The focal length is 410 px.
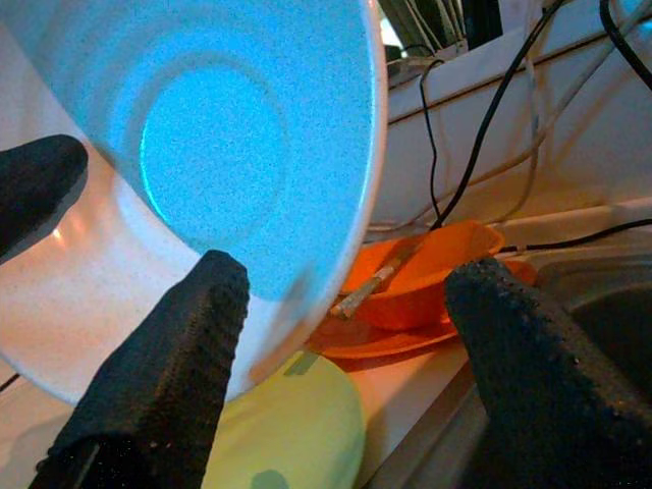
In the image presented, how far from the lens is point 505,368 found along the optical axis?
0.255 feet

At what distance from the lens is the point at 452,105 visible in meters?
0.47

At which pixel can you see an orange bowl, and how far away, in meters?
(422,270), 0.441 meters

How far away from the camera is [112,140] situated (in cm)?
16.8

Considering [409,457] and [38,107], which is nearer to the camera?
[38,107]

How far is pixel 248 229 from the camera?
15.6cm

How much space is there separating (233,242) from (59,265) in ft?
0.23

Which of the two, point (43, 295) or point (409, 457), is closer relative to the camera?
point (43, 295)

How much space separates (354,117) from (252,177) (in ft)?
0.17

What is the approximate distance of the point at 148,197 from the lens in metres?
0.17

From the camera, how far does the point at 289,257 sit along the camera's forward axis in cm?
13.7

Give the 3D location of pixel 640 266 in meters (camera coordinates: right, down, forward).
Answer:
(0.267, 0.022, 0.345)

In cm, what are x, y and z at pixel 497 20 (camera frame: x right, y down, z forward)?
(19.8, -25.4, 46.8)

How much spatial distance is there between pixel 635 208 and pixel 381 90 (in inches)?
16.22

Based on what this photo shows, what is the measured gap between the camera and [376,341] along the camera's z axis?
36.4 cm

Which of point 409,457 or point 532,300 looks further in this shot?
point 409,457

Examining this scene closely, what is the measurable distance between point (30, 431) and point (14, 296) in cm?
39.4

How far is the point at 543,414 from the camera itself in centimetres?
6.7
